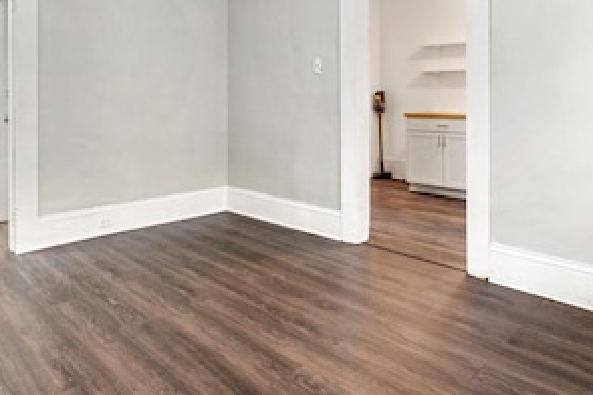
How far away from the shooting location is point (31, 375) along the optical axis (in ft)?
6.44

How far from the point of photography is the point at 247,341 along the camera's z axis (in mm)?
2255

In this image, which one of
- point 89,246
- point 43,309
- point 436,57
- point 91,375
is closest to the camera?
point 91,375

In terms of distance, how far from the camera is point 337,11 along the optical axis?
3.43 meters

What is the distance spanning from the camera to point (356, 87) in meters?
3.47

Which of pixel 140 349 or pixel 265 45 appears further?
pixel 265 45

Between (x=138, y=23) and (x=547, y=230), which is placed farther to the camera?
(x=138, y=23)

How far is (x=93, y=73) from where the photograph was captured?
11.7 feet

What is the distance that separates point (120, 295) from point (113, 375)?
815 mm

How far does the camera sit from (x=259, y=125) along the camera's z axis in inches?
168

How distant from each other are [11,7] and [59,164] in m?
1.23

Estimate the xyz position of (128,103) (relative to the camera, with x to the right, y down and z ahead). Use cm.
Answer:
(-148, -85, 382)

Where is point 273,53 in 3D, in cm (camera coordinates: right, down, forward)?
(-23, -135, 400)

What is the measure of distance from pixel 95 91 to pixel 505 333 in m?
3.30

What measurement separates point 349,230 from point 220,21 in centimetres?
243

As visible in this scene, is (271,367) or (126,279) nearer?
(271,367)

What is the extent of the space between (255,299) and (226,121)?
93.5 inches

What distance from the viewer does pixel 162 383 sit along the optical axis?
76.1 inches

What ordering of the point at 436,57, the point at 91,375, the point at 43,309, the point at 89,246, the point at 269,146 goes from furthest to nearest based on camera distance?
the point at 436,57, the point at 269,146, the point at 89,246, the point at 43,309, the point at 91,375

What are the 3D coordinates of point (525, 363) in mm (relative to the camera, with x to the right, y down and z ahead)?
(959, 668, 2125)

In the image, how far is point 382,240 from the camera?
379 centimetres

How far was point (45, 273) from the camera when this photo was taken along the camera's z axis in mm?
3040

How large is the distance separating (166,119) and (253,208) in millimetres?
1179
